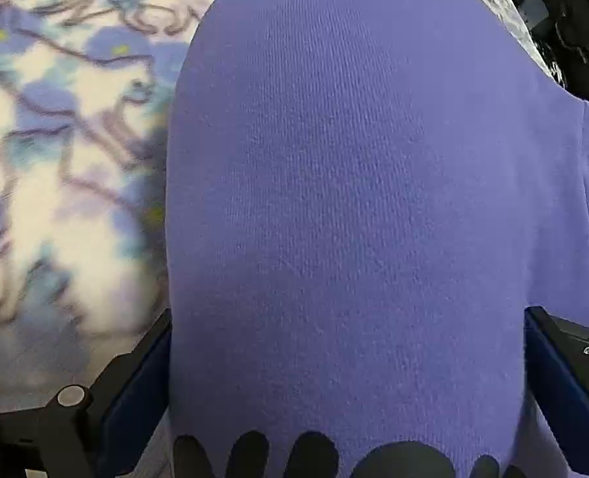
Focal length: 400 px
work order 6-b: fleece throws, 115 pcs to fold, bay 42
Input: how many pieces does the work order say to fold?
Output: 115 pcs
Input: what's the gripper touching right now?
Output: purple fabric
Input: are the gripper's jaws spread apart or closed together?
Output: spread apart
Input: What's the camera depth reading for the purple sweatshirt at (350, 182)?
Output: 9.8cm
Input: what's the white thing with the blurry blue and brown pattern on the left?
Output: a patterned cloth, maybe a blanket
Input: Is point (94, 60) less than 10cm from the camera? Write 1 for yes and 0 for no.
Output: 0
